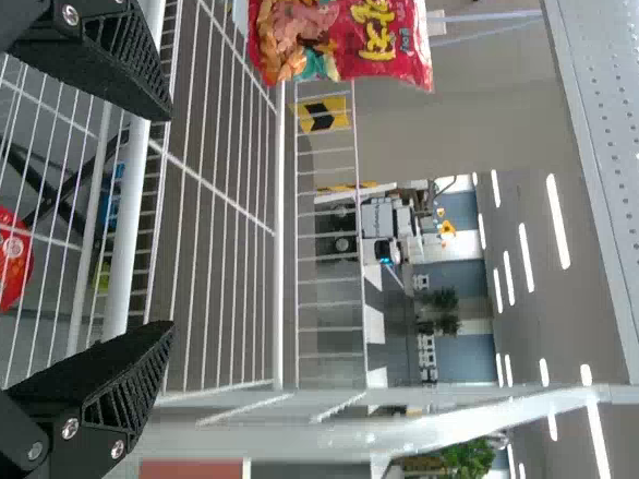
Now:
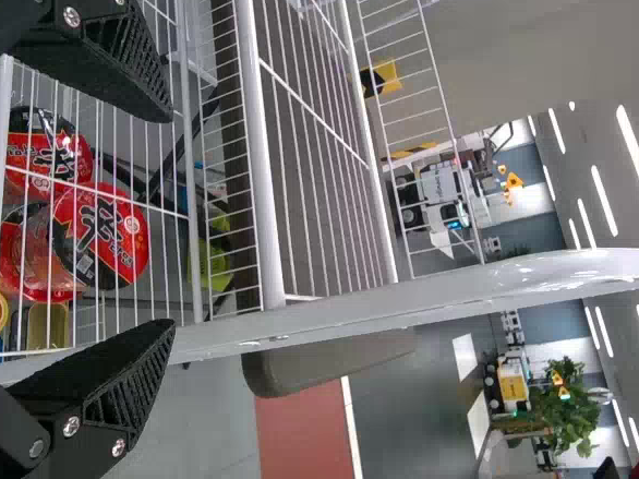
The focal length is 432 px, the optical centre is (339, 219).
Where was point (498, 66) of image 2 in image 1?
[443, 125]
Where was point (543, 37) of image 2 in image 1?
[486, 108]
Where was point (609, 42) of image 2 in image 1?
[543, 123]
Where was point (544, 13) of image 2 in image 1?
[490, 87]
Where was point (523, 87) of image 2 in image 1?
[464, 148]
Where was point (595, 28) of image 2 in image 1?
[532, 110]
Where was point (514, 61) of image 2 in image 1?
[458, 123]
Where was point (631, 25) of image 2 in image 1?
[563, 113]
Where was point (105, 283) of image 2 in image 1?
out of view
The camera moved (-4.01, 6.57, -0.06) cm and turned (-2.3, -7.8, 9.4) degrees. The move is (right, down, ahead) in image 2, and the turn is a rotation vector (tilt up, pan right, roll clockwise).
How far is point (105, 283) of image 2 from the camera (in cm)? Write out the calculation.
In image 1: out of view, so can't triangulate
Depth ≈ 52.8 cm
